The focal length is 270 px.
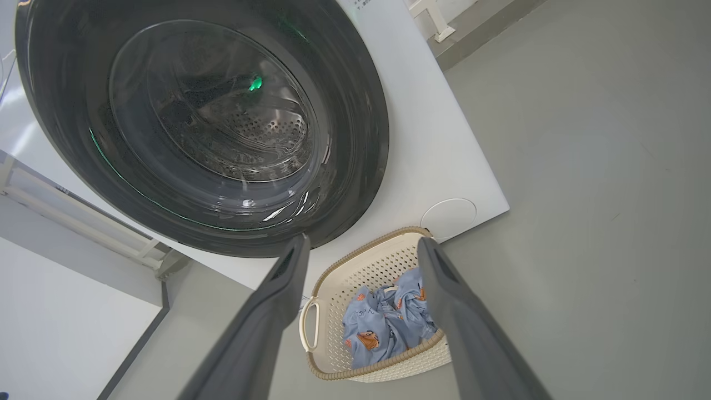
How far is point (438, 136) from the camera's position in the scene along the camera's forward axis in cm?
40.3

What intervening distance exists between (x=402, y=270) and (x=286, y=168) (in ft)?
1.00

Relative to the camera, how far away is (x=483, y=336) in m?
0.07

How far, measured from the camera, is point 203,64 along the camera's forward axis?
344mm

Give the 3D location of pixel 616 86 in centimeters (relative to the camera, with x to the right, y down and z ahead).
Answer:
(53.3, -23.2, 53.5)

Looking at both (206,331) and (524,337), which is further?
(206,331)

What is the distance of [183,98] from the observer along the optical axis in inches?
15.07

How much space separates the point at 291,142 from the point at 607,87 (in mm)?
654

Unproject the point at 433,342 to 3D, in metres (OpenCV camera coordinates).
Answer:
(0.098, 0.178, 0.341)

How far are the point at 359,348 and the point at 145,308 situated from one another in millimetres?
1662

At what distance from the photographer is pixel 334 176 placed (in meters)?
0.41

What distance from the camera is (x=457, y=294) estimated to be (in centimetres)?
7.8

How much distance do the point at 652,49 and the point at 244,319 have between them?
0.86m

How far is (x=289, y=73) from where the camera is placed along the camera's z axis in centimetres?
33.6

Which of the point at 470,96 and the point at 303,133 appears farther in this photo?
the point at 470,96

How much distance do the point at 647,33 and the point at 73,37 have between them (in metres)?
1.01

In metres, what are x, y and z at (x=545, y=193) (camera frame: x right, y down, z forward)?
(0.353, -0.013, 0.505)

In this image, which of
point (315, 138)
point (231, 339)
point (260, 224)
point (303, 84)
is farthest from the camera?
point (260, 224)

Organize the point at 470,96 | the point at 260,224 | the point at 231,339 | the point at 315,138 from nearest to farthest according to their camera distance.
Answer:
the point at 231,339
the point at 315,138
the point at 260,224
the point at 470,96

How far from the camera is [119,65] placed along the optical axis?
317mm

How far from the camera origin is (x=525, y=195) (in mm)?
525

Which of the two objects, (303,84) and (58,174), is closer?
(303,84)

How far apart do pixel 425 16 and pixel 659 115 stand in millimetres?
837
